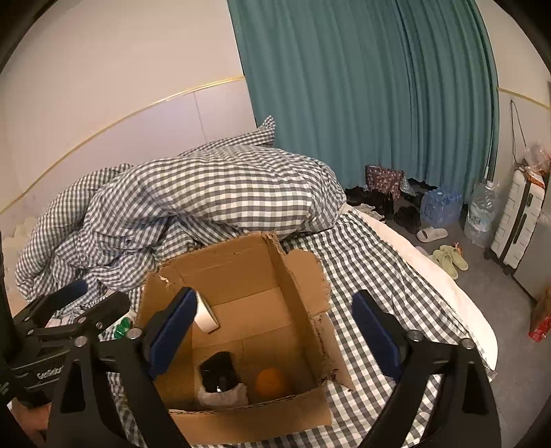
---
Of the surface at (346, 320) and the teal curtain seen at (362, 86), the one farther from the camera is the teal curtain seen at (362, 86).
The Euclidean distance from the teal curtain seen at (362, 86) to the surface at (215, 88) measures 1.17 m.
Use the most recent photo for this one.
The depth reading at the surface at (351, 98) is 1.39 m.
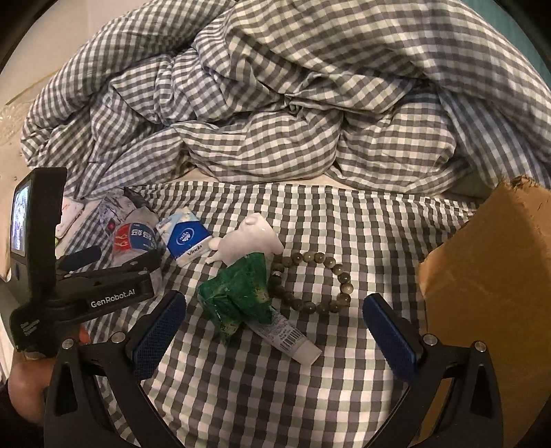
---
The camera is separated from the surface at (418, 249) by 0.21 m.
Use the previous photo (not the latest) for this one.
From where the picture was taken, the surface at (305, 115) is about 1.36 m away.
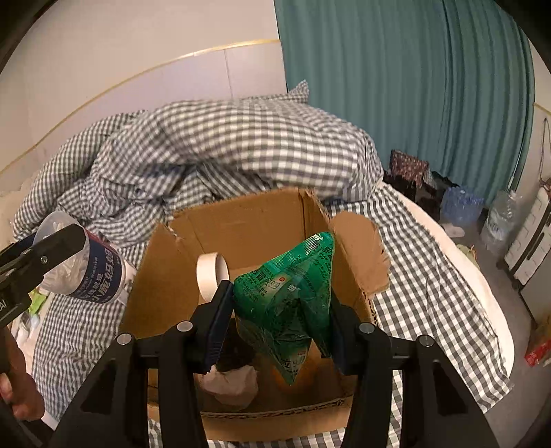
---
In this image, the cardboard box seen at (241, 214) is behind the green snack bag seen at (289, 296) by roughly 0.25 m.
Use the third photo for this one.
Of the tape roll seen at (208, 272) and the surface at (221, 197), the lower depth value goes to the tape roll seen at (208, 272).
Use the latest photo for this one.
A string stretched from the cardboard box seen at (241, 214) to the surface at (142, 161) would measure 0.28 m.
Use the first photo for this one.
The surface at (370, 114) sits 1.51 m from the camera.
